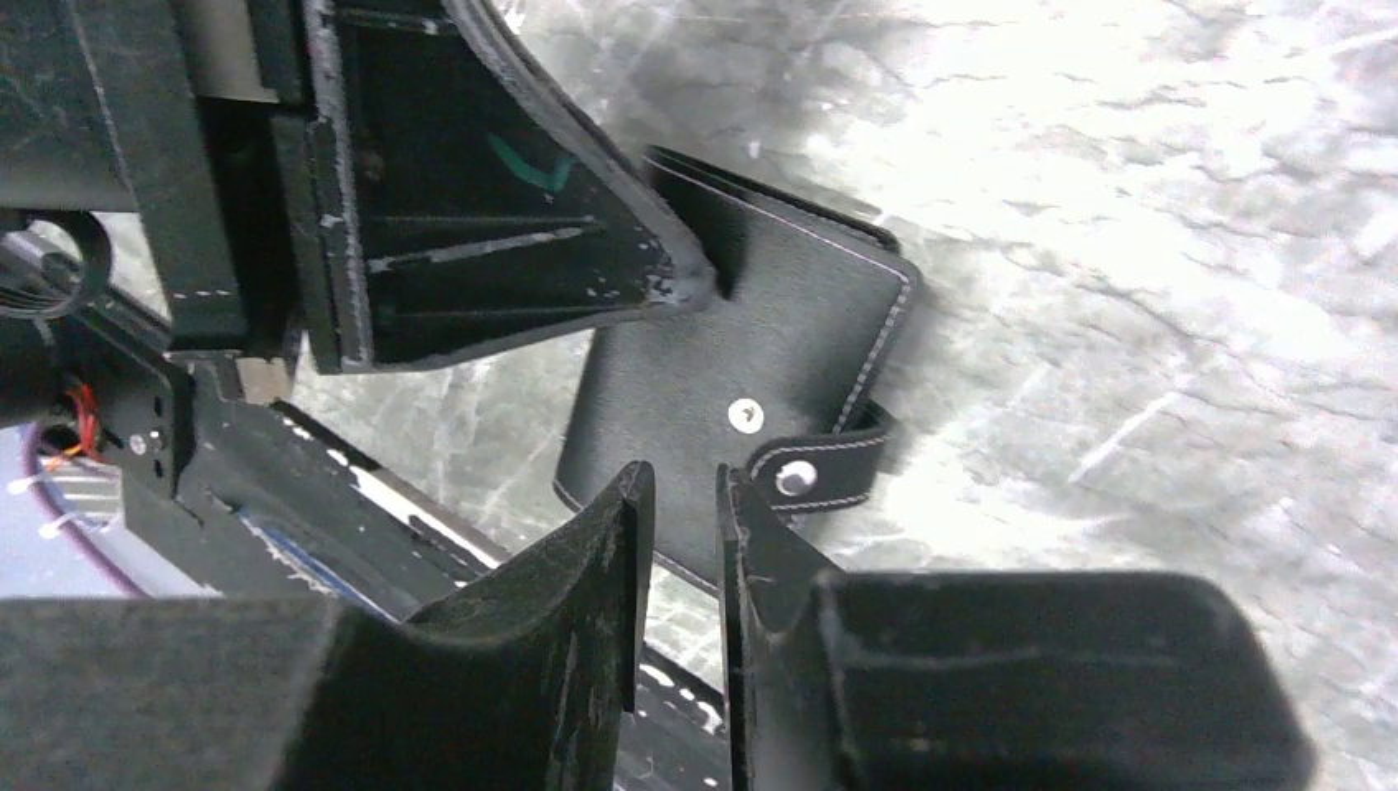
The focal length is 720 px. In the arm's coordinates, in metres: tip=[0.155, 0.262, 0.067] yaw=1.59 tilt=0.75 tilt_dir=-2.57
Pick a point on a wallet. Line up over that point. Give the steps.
Wallet: pixel (726, 386)
Where the gripper would land: (760, 428)
Offset right in the picture ≈ -0.010 m
Offset up in the picture ≈ 0.010 m
Picture right, in the arm's axes = (cos(yaw), sin(yaw)) = (cos(1.59), sin(1.59)) = (-0.019, 1.000)
Picture up, in the arm's axes = (-sin(yaw), cos(yaw)) = (-1.000, -0.019)
Move = offset right · picture right + offset up · picture up = -0.010 · (-0.019, 1.000) + 0.010 · (-1.000, -0.019) = (-0.010, -0.010) m
Target = tip + move = (0.155, 0.262) + (-0.010, -0.010) = (0.145, 0.252) m
Length of the move = √((-0.010)² + (-0.010)²) = 0.014 m
Lined up to begin with (within 0.02 m)? 0.014 < 0.02, so yes
